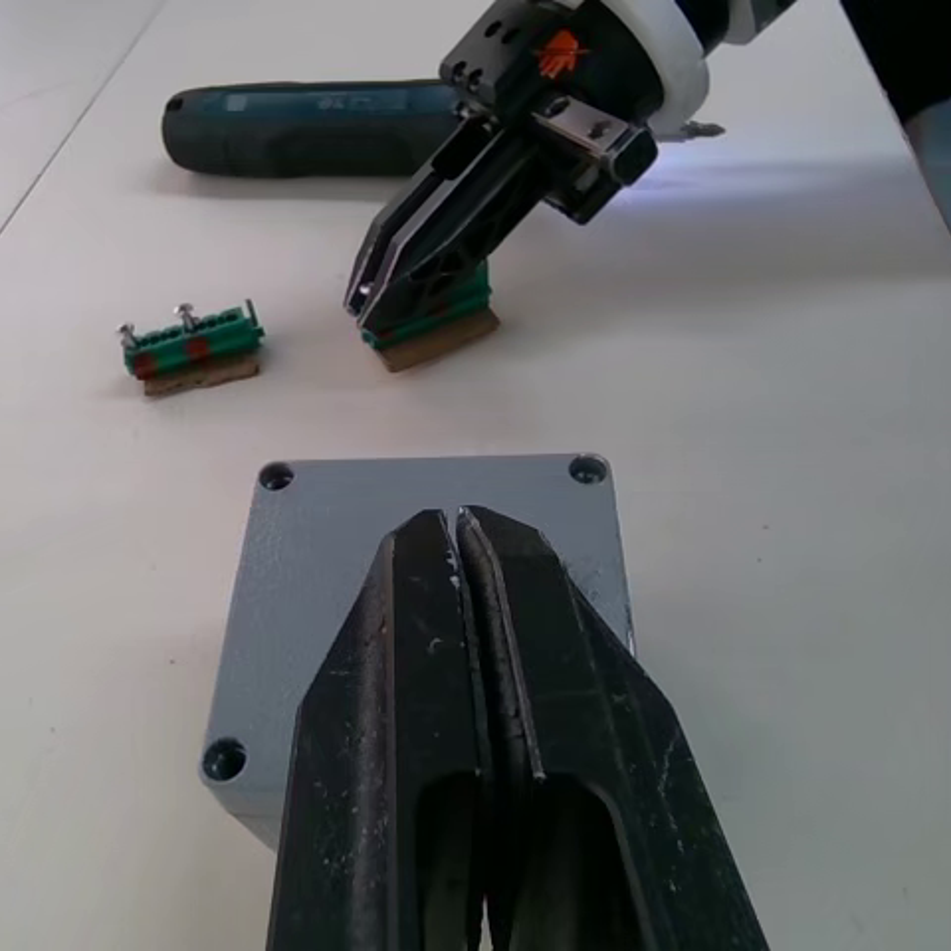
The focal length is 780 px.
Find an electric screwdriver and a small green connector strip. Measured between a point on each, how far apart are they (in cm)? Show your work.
Electric screwdriver: pixel (308, 123), depth: about 31.7 cm
Small green connector strip: pixel (430, 321), depth: about 26.3 cm
Offset in the image plane: about 10.3 cm
Depth offset = 31.7 - 26.3 = 5.4 cm
Straight-line distance = sqrt(offset in the image plane^2 + depth offset^2) = sqrt(10.3^2 + 5.4^2) = 11.6 cm
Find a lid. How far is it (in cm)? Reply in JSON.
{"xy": [339, 545], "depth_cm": 15.5}
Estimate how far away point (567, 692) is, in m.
0.062
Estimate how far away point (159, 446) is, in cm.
25.7
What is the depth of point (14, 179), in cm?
37.6
